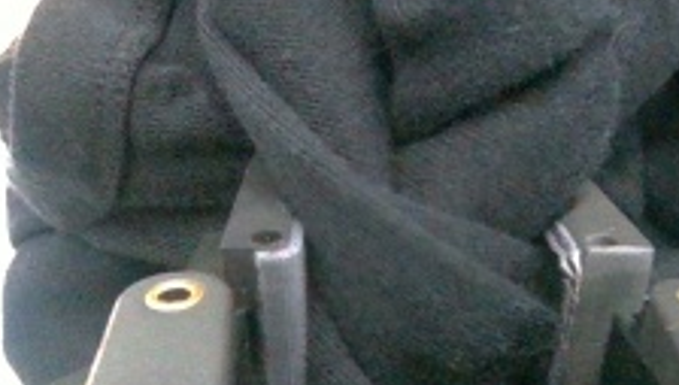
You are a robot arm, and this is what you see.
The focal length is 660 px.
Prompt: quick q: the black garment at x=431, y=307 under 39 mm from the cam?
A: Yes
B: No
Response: B

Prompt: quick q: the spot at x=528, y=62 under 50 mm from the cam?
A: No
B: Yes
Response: A

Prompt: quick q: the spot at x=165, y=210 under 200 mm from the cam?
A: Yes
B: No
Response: A

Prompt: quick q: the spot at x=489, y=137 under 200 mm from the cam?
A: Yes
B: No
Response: A

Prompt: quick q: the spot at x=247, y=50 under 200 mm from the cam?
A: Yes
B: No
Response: A

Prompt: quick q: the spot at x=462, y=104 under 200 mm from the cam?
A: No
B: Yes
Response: B

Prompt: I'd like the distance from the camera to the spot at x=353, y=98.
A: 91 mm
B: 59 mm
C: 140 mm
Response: A

